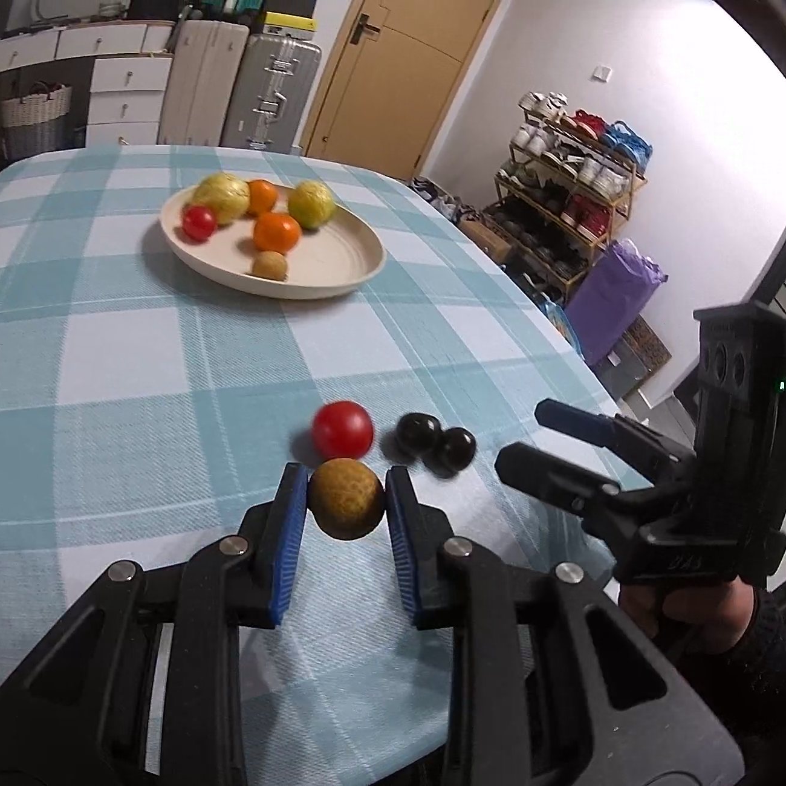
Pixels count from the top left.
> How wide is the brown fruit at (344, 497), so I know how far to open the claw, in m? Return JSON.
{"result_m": 0.024}
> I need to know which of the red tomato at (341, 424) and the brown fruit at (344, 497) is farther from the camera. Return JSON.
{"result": "red tomato"}
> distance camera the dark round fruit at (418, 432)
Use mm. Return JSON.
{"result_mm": 227}
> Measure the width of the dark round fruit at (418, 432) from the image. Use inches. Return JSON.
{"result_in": 1.1}
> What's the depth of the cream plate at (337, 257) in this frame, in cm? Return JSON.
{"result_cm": 38.0}
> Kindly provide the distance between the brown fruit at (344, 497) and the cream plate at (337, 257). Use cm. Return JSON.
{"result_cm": 31.6}
